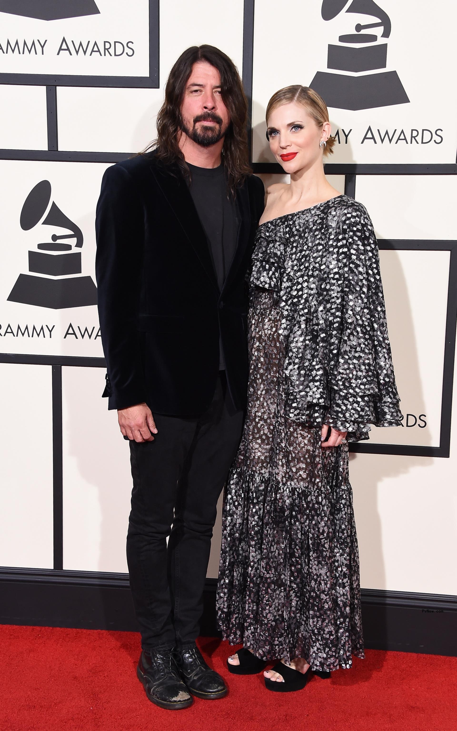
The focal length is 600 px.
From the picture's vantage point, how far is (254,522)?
6.45 feet

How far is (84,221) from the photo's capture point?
2262 mm

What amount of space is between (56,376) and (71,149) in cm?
86

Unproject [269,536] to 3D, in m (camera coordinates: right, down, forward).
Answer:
(0.13, 0.55, 1.94)

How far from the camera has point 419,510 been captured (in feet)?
7.59

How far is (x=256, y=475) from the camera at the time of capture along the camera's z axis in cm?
196

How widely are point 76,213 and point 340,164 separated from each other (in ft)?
3.27

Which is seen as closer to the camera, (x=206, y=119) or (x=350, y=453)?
(x=206, y=119)

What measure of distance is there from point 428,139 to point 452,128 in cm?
9

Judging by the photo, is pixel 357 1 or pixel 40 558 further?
pixel 40 558

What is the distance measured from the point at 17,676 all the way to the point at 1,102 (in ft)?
6.73

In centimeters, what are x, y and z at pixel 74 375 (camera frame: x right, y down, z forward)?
(-61, 4, 235)

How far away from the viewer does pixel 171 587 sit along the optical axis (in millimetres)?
2059

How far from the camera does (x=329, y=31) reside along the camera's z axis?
2094 mm

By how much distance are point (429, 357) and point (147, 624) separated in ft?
4.49

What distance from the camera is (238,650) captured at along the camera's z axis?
2195 mm

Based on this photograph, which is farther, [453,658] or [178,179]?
[453,658]

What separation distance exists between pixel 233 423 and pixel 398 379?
0.71m

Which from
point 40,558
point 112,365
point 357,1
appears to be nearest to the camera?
point 112,365

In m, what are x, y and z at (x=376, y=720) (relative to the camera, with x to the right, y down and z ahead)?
(0.47, 1.13, 1.91)

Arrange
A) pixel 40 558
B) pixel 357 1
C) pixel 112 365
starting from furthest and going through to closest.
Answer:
1. pixel 40 558
2. pixel 357 1
3. pixel 112 365

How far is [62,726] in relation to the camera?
1845mm

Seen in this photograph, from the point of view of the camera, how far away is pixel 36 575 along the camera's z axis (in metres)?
2.44
